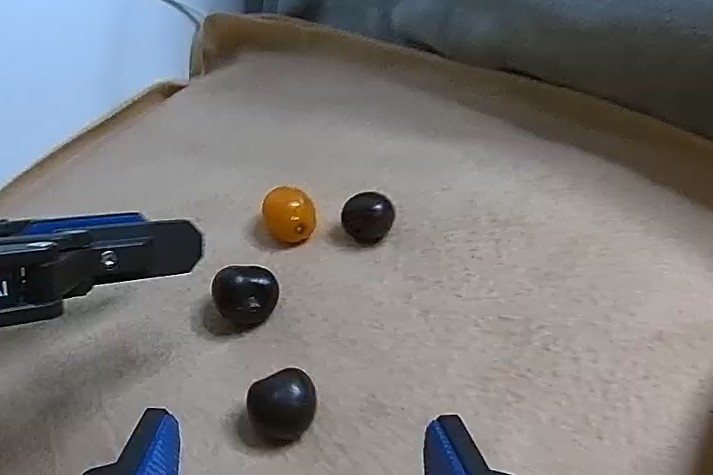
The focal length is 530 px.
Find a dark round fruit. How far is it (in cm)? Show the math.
Position in the image: (280, 404)
Edge pixels: (251, 421), (315, 392)
Span in pixels = √((315 − 251)² + (421 − 392)²) = 70 px
True span ≈ 2.4 cm
Distance from the camera = focal length × true span ÷ span in pixels = 530 × 2.4 ÷ 70 = 18.2 cm
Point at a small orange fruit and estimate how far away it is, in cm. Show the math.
Position in the image: (289, 213)
Edge pixels: (289, 186), (289, 243)
Span in pixels = 243 − 186 = 57 px
True span ≈ 2.6 cm
Distance from the camera = focal length × true span ÷ span in pixels = 530 × 2.6 ÷ 57 = 24.2 cm
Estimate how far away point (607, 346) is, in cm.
17.1
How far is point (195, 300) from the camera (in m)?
0.234
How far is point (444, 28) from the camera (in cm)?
28.2
